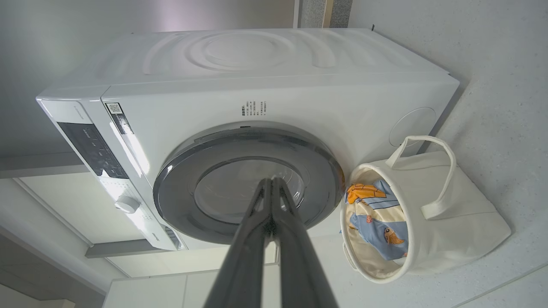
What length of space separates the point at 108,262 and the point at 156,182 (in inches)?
90.84

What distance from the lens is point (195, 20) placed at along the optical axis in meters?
1.050

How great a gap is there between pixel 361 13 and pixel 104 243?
8.743 ft

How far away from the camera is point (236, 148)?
427 mm

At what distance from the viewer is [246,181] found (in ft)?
1.858

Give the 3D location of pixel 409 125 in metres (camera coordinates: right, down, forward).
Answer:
(0.322, -0.066, 0.489)

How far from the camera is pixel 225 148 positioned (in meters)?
0.421

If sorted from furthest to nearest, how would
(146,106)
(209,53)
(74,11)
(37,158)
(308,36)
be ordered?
(37,158) → (74,11) → (308,36) → (209,53) → (146,106)

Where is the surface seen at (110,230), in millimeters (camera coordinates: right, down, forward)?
(-1447, 681, 1834)

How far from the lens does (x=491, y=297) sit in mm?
413

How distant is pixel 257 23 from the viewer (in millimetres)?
1076

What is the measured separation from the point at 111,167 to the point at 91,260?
2.207 meters

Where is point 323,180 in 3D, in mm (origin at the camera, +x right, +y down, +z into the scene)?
(127, 68, 529)

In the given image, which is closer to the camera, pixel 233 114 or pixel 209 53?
pixel 233 114

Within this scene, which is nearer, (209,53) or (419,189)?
(419,189)

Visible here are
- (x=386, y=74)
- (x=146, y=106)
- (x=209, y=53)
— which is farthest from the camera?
(x=209, y=53)

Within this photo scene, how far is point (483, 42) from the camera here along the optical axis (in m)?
0.399

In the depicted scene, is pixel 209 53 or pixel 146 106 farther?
pixel 209 53

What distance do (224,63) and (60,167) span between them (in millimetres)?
1642

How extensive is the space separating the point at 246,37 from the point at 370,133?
1.544 feet

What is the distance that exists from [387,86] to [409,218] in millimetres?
252

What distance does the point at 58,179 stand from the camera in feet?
4.543

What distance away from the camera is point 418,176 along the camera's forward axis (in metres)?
0.414
